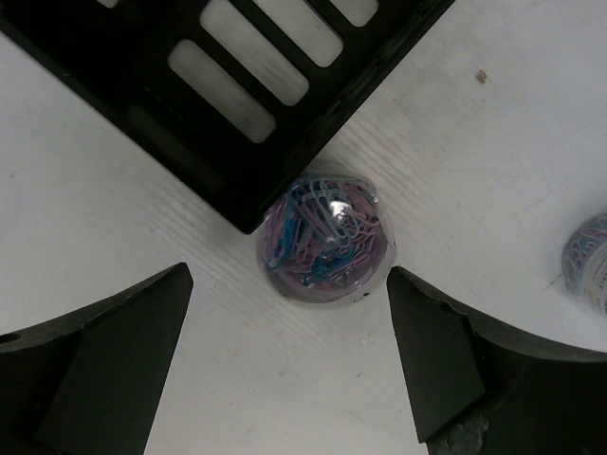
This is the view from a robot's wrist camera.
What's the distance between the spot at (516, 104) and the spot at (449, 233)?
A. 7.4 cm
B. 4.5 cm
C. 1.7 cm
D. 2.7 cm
A

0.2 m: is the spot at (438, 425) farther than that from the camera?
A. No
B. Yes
A

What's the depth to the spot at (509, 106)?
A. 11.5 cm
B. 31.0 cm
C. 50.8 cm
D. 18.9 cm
D

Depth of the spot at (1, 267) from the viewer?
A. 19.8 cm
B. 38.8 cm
A

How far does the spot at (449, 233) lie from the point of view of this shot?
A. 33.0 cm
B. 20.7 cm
B

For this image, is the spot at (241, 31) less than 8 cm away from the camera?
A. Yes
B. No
B

